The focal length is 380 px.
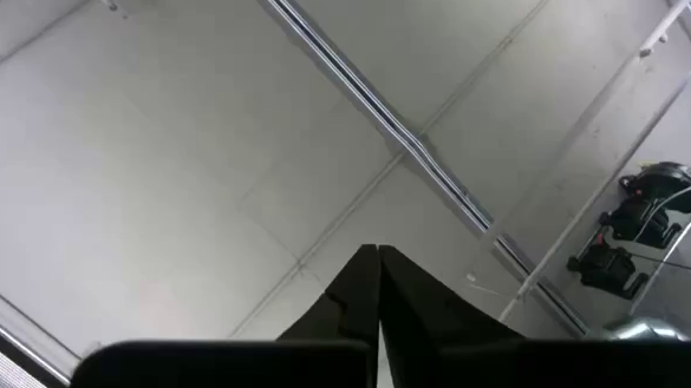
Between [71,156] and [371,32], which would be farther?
[371,32]

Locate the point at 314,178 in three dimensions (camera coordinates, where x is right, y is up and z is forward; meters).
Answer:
(-0.065, 0.033, 0.815)

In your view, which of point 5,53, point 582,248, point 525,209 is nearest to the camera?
point 5,53

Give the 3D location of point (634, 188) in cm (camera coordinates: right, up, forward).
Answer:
(79.0, 1.6, 104.6)

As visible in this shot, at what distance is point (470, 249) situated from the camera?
0.938 m

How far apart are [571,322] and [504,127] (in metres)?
0.558

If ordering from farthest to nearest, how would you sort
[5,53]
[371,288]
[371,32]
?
[371,32], [5,53], [371,288]

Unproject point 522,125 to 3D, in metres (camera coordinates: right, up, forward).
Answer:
(0.443, 0.171, 0.961)

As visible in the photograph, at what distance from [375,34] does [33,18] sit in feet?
2.071

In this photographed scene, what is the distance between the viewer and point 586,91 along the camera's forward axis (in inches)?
39.50

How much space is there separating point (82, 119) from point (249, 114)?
294 mm

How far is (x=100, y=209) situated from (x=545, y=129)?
3.325ft

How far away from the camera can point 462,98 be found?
91.2cm

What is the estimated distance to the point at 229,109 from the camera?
29.81 inches

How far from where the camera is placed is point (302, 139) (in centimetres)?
80.5

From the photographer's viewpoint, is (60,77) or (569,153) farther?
(569,153)

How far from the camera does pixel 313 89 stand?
808 mm

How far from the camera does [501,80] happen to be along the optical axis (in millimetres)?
937

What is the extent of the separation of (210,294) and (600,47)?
113.0cm

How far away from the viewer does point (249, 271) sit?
2.550ft

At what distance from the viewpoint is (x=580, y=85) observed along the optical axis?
0.997 metres

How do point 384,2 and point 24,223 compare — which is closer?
point 24,223

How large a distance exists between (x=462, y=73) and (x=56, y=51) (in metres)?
0.821
